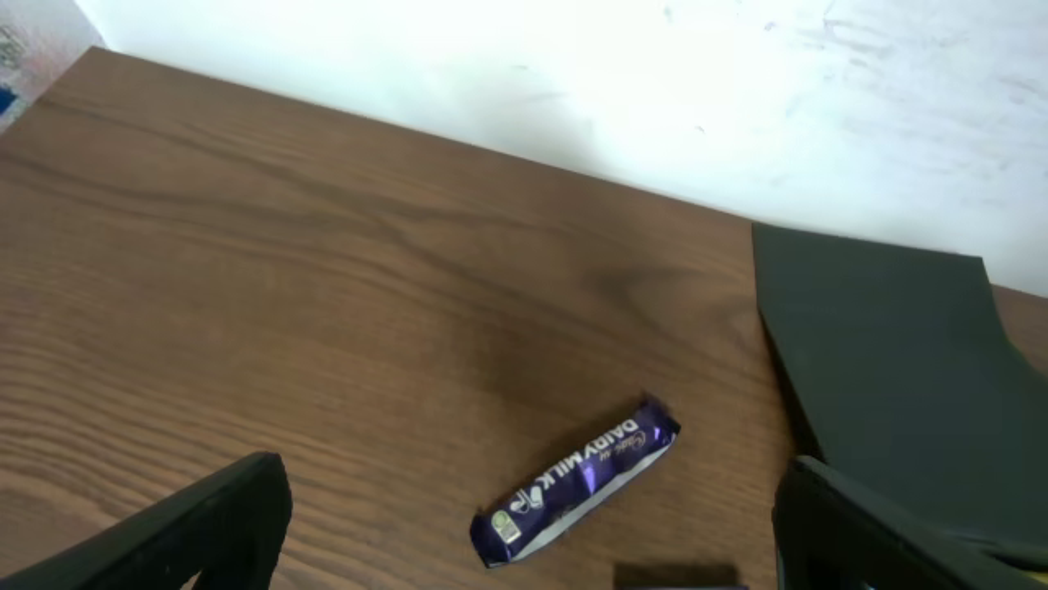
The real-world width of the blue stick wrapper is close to 37 mm.
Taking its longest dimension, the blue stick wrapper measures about 145 mm.
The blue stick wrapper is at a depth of 304 mm.
